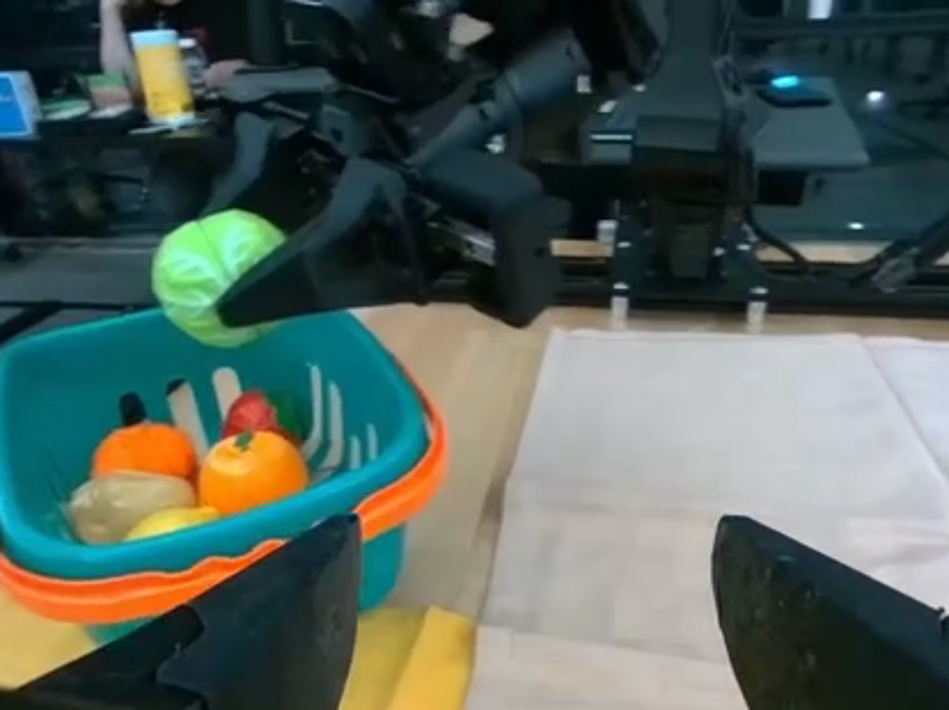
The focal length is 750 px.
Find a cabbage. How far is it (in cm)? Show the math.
Pixel: (212, 273)
Endpoints: (208, 344), (222, 212)
Size in the image = √((222 - 208)² + (344 - 212)²) = 133 px
True size ≈ 5.0 cm
Depth = focal length × true size / size in the image = 750 × 5.0 / 133 = 28.2 cm
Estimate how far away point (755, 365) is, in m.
0.515
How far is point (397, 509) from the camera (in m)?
0.269
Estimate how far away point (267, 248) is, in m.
0.273
